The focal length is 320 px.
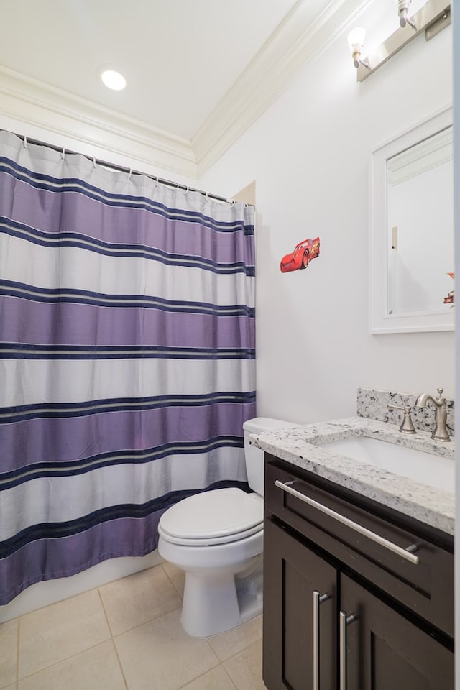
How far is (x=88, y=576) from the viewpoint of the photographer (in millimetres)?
1499

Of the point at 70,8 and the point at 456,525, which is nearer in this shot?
the point at 456,525

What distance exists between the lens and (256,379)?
1.90 metres

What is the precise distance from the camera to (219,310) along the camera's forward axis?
1.83 m

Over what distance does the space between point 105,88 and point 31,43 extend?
38 cm

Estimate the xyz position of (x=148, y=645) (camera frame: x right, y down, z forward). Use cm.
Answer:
(-31, 115, 122)

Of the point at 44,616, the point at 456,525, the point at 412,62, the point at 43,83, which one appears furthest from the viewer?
the point at 43,83

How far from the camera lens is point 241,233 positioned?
1858 millimetres

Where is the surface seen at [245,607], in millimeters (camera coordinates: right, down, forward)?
(67, 1141, 1383)

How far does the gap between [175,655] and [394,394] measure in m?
1.26

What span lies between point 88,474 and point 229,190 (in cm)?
189

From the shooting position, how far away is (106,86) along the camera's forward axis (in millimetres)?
1888

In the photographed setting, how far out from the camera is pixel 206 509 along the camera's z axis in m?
1.35

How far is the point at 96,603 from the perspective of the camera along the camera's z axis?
143 centimetres

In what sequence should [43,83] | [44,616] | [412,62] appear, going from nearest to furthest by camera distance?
[412,62]
[44,616]
[43,83]

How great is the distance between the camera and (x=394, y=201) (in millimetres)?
1174

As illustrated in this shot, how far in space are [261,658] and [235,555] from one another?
393mm

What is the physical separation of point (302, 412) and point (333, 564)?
34.1 inches

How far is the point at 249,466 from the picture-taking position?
5.24ft

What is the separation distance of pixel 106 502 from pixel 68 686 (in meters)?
0.60

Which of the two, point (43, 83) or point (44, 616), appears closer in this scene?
point (44, 616)

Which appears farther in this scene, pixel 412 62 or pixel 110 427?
pixel 110 427

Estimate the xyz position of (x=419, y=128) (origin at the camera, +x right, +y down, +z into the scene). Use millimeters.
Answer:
(646, -739, 1086)
